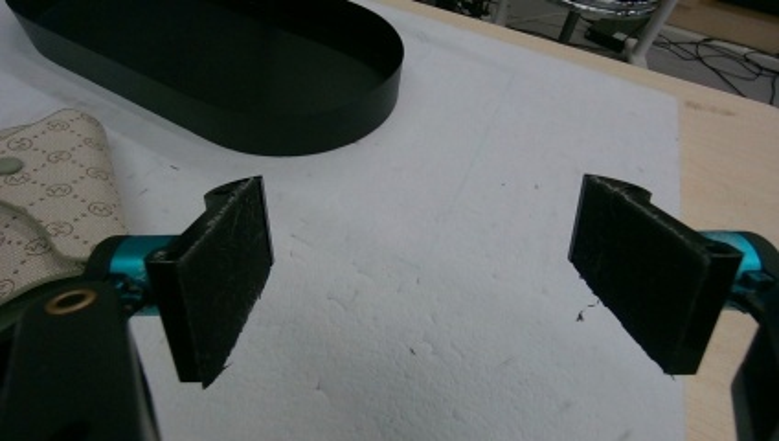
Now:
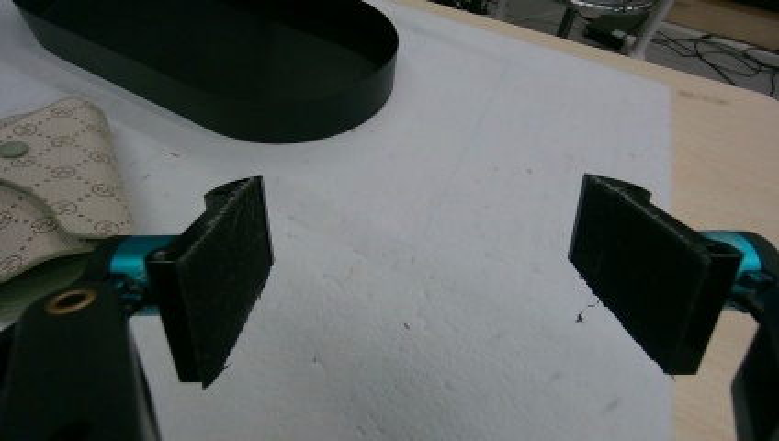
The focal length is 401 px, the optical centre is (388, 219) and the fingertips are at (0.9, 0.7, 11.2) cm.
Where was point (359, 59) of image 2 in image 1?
[364, 69]
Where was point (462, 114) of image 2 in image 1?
[467, 127]
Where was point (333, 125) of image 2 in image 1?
[336, 138]
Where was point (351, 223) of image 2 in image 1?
[355, 241]
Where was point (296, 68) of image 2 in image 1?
[299, 77]
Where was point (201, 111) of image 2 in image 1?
[201, 122]
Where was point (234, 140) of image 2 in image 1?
[235, 153]
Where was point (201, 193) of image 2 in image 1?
[201, 198]
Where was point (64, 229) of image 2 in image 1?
[59, 252]
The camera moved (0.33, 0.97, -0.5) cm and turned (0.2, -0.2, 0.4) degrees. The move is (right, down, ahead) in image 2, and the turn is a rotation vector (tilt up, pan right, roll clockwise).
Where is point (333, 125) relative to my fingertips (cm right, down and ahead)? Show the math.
Same point in image 1: (336, 138)
Lens distortion: small
With the camera's turn undone = (336, 138) rotated by (-0.2, 0.2, -0.4) degrees = (337, 140)
Shift in y = 140 − 125 = 15 px
Pixels from centre = 140 − 219 = -79 px
Depth = (focal length × move down − pixels from centre × move ahead) ÷ shift = (401 × 0.97 − (-79) × (-0.5)) ÷ 15 = (388.97 − 39.5) ÷ 15 = 349.47 ÷ 15 = 23.3 cm
Right of the camera = (x − centre x) × depth ÷ focal length = (333 − 388) × 23.3 ÷ 401 = -3.2 cm
Down from the camera = (y − centre y) × depth ÷ focal length = (125 − 219) × 23.3 ÷ 401 = -5.5 cm
From the fingertips = (right, down, depth) − fingertips = (-3.2, -5.5, 23.3) − (0.9, 0.7, 11.2) = (-4.1, -6.2, 12.1) cm
If I closed now, would that point be between the fingertips? no
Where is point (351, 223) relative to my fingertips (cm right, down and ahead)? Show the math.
Same point in image 1: (355, 241)
Lens distortion: small
With the camera's turn undone = (355, 241) rotated by (-0.2, 0.2, -0.4) degrees = (357, 243)
Shift in y = 243 − 223 = 20 px
Pixels from centre = 243 − 219 = 24 px
Depth = (focal length × move down − pixels from centre × move ahead) ÷ shift = (401 × 0.97 − 24 × (-0.5)) ÷ 20 = (388.97 − (-12)) ÷ 20 = 400.97 ÷ 20 = 20.0 cm
Right of the camera = (x − centre x) × depth ÷ focal length = (351 − 388) × 20.0 ÷ 401 = -1.8 cm
Down from the camera = (y − centre y) × depth ÷ focal length = (223 − 219) × 20.0 ÷ 401 = 0.2 cm
From the fingertips = (right, down, depth) − fingertips = (-1.8, 0.2, 20.0) − (0.9, 0.7, 11.2) = (-2.7, -0.5, 8.8) cm
If I closed now, would that point be between the fingertips? no
